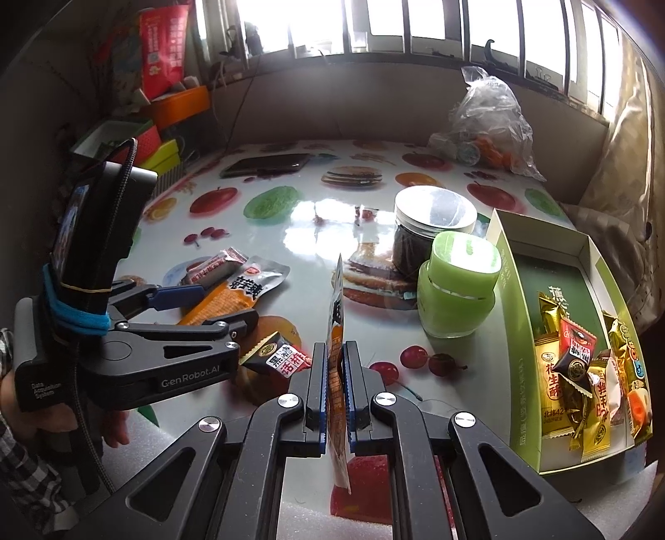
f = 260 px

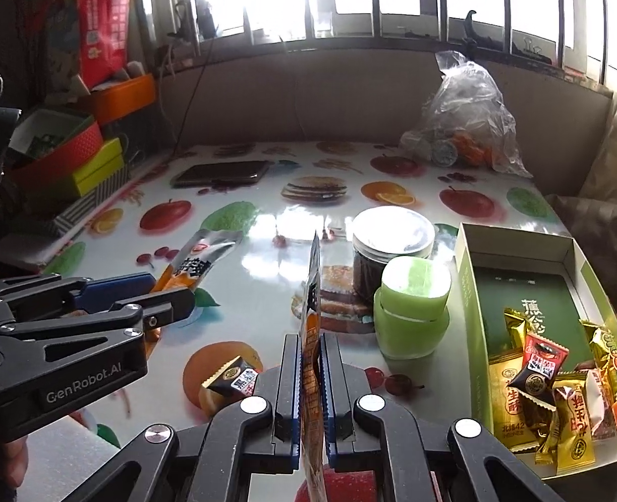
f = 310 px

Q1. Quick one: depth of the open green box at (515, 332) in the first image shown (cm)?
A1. 14.9 cm, roughly.

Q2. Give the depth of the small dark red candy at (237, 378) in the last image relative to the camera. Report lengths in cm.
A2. It's 20.0 cm away.

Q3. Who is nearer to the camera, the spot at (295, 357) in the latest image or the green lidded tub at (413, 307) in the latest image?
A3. The spot at (295, 357) in the latest image sits closer.

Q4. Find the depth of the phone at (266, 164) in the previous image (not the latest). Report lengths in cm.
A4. It's 43.1 cm away.

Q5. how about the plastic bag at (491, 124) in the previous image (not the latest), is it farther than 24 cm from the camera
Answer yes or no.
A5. yes

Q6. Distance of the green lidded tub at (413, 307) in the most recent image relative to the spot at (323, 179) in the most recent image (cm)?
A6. Estimated: 32.4 cm.

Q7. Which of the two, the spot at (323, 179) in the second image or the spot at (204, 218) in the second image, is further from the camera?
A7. Looks like the spot at (323, 179) in the second image.

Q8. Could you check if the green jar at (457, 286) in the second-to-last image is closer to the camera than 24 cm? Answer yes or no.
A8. yes

